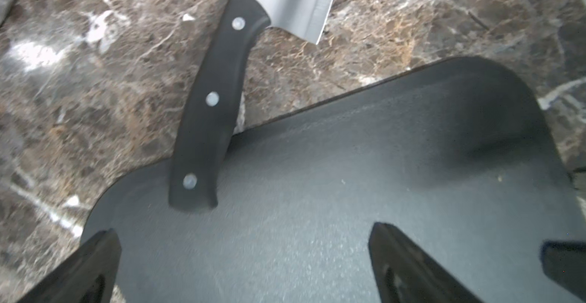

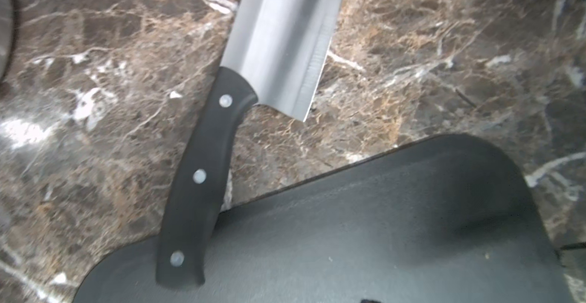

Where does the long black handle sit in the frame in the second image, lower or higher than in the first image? Lower.
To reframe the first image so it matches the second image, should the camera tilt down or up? Up.
